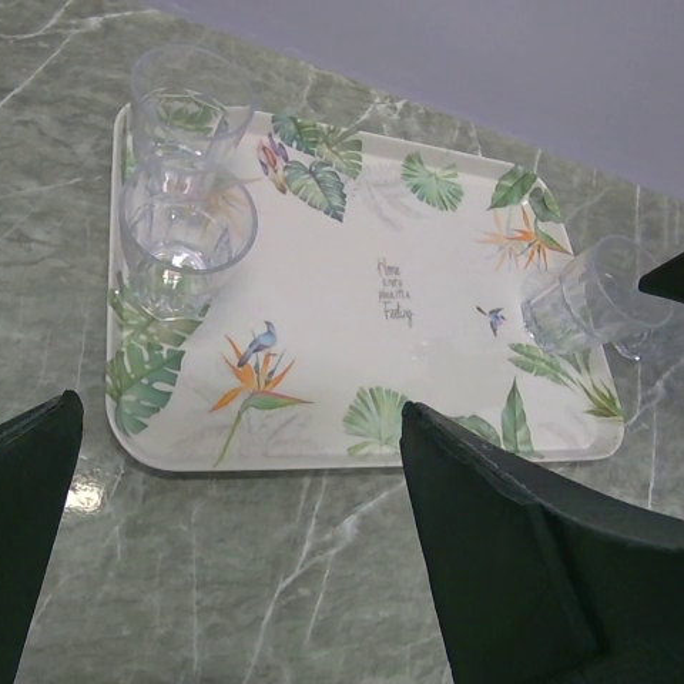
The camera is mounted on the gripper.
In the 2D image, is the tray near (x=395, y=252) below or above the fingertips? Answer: above
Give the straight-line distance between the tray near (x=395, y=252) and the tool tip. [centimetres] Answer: about 37.7 centimetres
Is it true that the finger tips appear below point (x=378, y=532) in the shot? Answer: no
